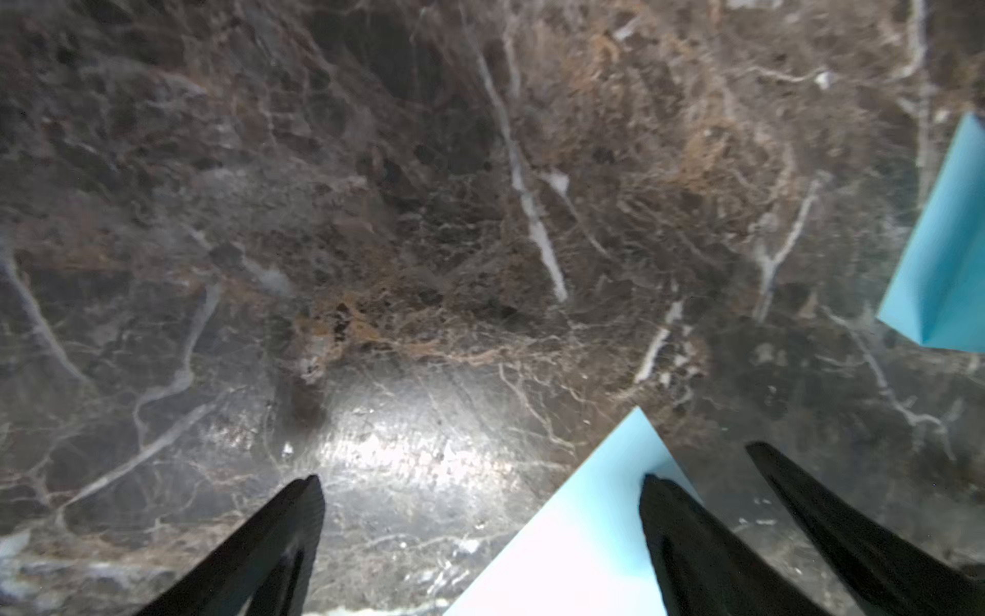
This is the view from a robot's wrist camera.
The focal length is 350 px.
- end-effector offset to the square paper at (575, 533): Right 4.2 cm; down 7.2 cm; forward 3.2 cm.
